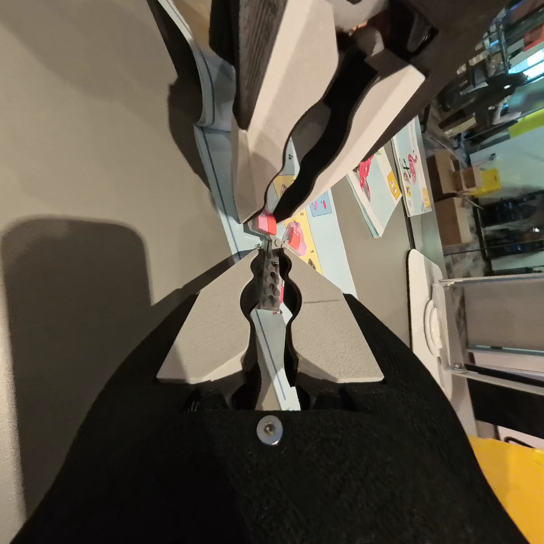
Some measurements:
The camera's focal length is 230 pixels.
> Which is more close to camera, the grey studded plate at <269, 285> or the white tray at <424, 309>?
The grey studded plate.
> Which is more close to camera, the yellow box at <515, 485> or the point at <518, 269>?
The yellow box at <515, 485>.
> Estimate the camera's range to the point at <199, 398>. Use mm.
62 mm.
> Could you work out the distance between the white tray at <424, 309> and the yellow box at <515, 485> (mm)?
202 mm.
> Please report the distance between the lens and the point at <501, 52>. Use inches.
124.4 in.
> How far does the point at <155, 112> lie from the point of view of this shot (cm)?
12.3 cm.
